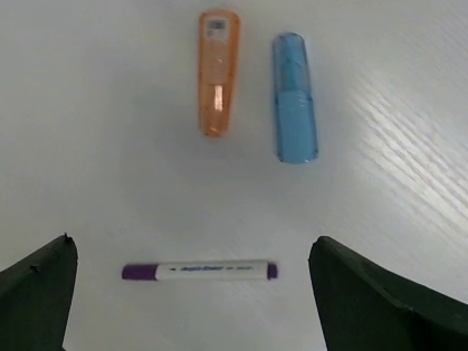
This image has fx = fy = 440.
Which way would a fan aimed from the orange highlighter located at x=219, y=25 at the blue highlighter located at x=296, y=132 push the air, left or right as seen by the camera?
Answer:
right
If this shot were printed on clear film and looked at from the back, would the orange highlighter located at x=219, y=25 appear on the left or right of the blue highlighter located at x=296, y=132?
Answer:
right
